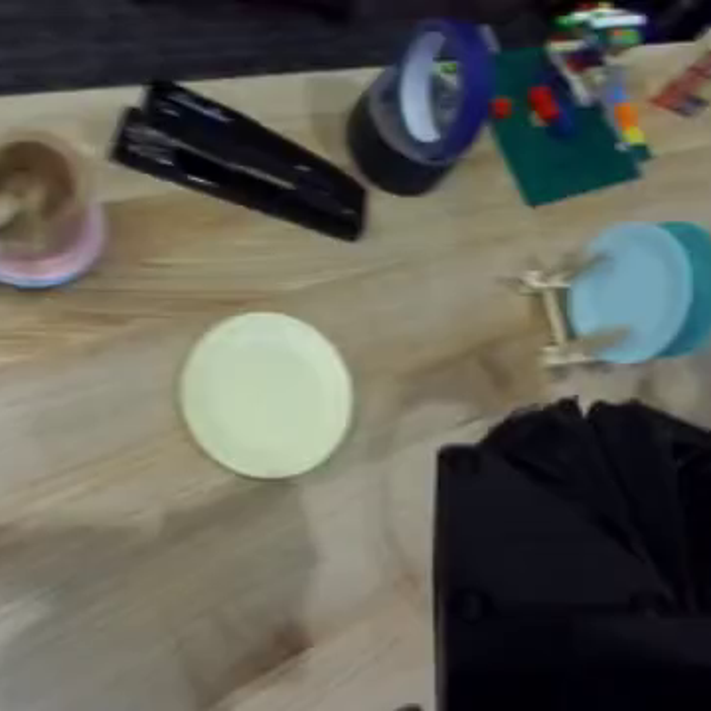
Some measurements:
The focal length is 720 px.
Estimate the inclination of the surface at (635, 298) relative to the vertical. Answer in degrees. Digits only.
8
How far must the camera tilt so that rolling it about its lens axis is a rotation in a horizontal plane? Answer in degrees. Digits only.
29
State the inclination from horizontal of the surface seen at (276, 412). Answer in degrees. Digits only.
0
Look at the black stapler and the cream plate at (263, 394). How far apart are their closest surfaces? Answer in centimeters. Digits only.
7.7
